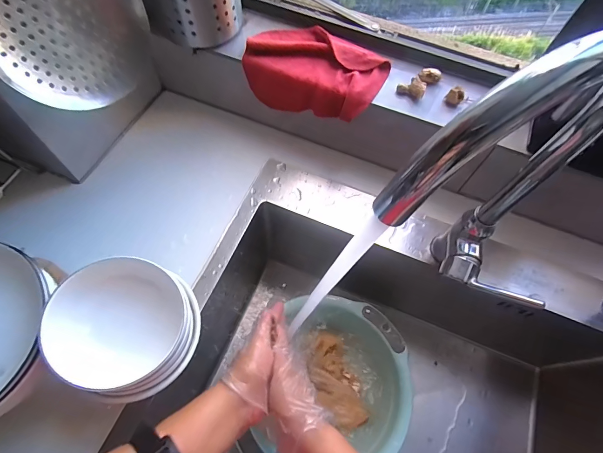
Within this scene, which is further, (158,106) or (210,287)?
(158,106)

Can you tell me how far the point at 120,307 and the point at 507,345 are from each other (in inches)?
25.90

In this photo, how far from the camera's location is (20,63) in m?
0.35

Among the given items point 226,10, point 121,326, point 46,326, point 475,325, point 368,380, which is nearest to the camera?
point 46,326

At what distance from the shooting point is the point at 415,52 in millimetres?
504

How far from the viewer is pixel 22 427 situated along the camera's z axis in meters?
0.36

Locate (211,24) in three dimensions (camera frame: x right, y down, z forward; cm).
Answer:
(-12.2, -27.3, 45.9)

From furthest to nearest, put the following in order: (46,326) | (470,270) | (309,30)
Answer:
(309,30) → (470,270) → (46,326)

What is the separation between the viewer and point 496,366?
626 millimetres

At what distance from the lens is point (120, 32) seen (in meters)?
0.39

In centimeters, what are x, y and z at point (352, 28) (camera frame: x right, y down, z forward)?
(7.8, -30.2, 51.9)

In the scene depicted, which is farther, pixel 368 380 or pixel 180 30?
pixel 368 380

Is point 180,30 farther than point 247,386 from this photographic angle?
Yes

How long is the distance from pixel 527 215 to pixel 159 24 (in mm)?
591

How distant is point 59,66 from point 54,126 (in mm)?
69

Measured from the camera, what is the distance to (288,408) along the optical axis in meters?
0.35

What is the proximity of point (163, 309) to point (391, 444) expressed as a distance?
372 mm

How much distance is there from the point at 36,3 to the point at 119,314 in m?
0.33

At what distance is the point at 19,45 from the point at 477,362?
0.79m

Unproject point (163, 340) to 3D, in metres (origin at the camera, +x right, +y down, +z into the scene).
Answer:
(-0.149, 0.123, 0.365)

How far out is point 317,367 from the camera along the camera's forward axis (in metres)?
0.57

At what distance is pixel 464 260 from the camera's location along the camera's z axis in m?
0.41

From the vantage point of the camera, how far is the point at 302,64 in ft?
1.56
